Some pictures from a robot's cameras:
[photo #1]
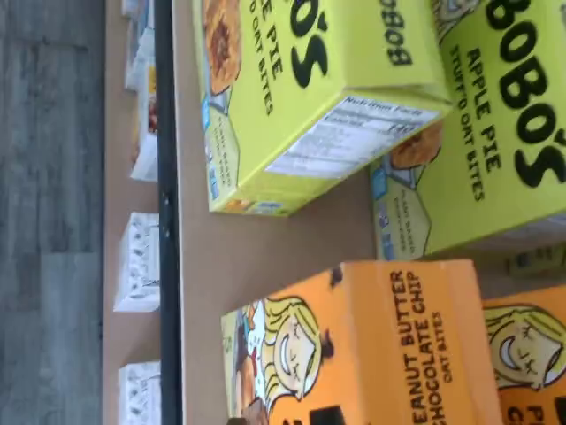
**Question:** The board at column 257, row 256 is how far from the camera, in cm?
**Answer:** approx. 31 cm

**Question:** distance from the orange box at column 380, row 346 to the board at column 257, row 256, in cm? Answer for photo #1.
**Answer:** approx. 16 cm

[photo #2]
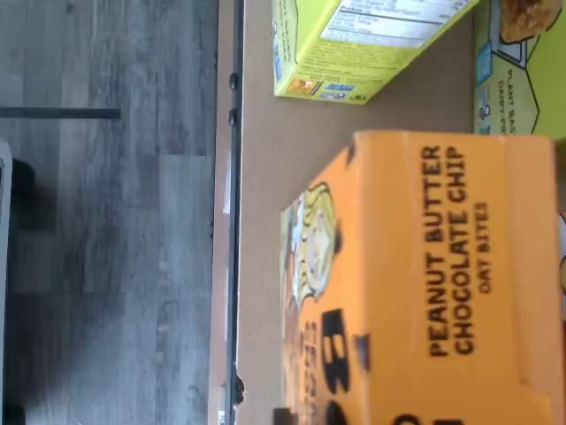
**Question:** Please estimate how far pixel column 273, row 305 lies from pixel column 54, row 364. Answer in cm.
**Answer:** approx. 78 cm

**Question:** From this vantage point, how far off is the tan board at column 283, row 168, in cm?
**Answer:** approx. 27 cm

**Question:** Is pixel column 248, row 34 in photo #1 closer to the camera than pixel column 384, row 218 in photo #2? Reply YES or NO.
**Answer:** NO

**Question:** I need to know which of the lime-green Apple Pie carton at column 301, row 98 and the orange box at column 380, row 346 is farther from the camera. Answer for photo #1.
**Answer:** the lime-green Apple Pie carton

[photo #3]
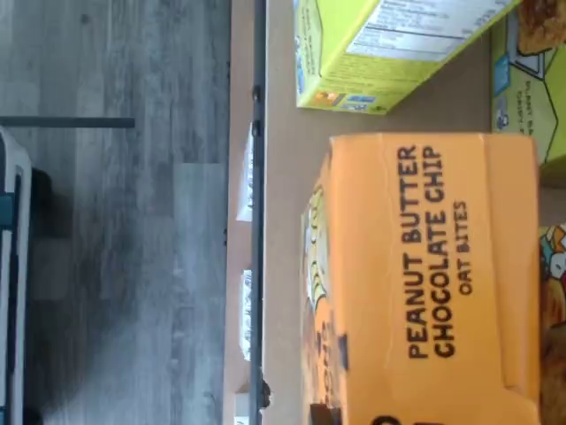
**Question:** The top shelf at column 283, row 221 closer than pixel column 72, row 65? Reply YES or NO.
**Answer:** YES

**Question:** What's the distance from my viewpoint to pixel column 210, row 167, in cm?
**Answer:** approx. 100 cm

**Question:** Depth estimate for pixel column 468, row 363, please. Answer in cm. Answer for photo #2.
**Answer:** approx. 11 cm

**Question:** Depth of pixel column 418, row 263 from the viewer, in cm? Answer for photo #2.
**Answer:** approx. 12 cm

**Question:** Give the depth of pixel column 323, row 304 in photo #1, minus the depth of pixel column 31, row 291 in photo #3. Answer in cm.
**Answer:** -76 cm

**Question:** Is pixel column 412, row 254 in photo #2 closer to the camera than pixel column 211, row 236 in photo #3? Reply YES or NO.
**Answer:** YES

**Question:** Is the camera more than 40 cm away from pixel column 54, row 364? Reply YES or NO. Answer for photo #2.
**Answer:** YES

